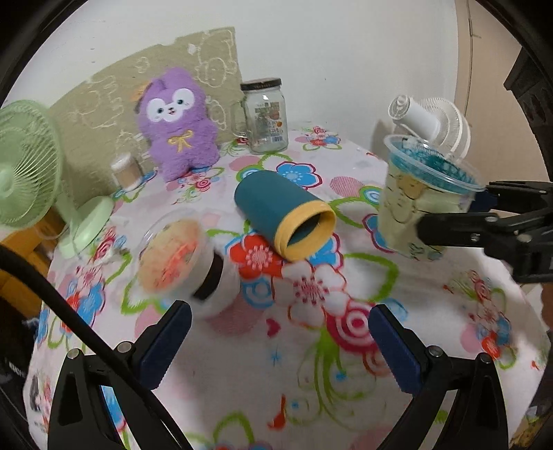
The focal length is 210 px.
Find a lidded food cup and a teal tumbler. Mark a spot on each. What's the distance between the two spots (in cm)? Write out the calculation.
Lidded food cup: pixel (180, 256), depth ~ 14.1 cm
Teal tumbler: pixel (283, 215), depth ~ 18.4 cm
Offset in the image plane ~ 8.2 cm
Depth offset = 18.4 - 14.1 = 4.3 cm
Distance = sqrt(offset in the image plane**2 + depth offset**2) = sqrt(8.2**2 + 4.3**2) = 9.3 cm
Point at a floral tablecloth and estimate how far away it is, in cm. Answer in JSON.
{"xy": [242, 388], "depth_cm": 13.9}
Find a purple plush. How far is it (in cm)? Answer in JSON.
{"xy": [176, 121], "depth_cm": 29.8}
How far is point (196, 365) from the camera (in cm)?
15.2
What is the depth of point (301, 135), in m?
0.437
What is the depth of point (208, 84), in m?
0.348
